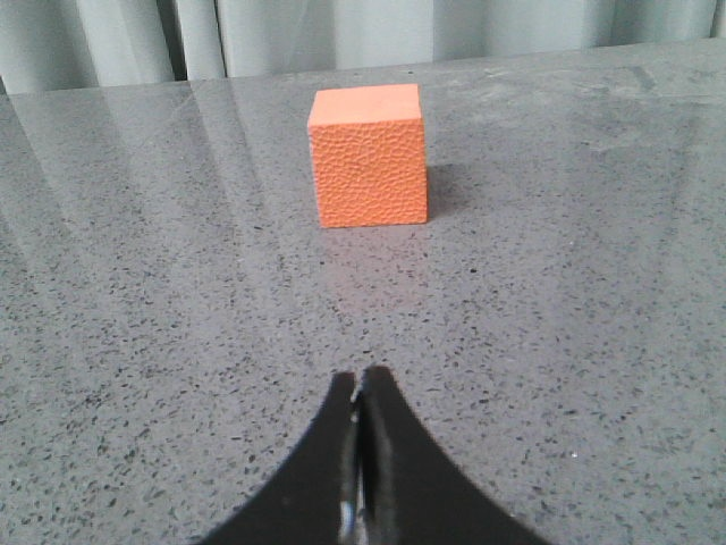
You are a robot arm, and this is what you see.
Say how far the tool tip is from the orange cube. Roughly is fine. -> I'd put it at 191 mm.
